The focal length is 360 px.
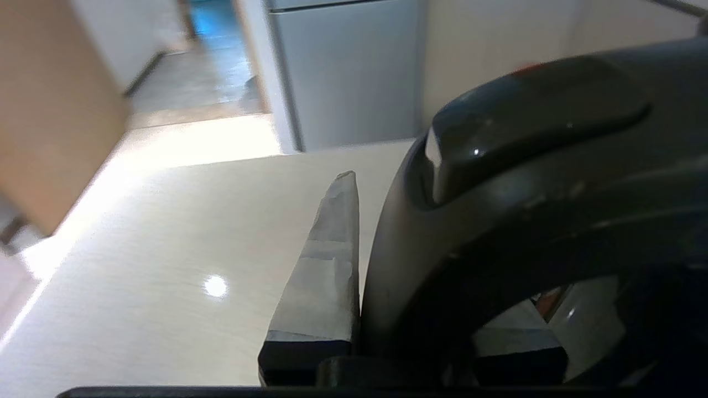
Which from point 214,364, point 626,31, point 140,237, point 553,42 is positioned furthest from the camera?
point 553,42

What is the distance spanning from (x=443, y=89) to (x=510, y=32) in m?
0.347

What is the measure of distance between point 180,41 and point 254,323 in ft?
10.206

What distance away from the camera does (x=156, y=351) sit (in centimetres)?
36.4

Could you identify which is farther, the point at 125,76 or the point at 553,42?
the point at 125,76

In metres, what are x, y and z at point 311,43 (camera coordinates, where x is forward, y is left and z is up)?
(1.272, 0.151, 0.573)

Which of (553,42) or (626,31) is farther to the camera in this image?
(553,42)

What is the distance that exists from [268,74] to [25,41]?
1.065 metres

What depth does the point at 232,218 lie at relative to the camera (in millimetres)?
496

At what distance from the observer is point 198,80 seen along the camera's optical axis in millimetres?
2548

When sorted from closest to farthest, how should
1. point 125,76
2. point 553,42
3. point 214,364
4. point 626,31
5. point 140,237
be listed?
point 214,364 → point 140,237 → point 626,31 → point 553,42 → point 125,76

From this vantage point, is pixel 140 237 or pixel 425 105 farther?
pixel 425 105

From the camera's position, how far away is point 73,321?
39.6 cm

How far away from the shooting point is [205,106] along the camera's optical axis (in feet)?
7.505

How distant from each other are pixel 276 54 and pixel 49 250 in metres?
1.261

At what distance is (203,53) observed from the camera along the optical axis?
9.344 feet

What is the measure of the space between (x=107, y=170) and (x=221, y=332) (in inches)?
76.37

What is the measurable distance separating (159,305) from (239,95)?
2.188 m

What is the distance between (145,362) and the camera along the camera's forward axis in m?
0.357

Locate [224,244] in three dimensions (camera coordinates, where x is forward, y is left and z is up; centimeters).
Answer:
(46.4, 16.7, -5.2)

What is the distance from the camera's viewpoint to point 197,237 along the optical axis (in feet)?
1.560

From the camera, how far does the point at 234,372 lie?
34.4 centimetres

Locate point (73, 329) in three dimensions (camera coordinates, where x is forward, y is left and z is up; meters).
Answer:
(0.389, 0.307, -0.138)
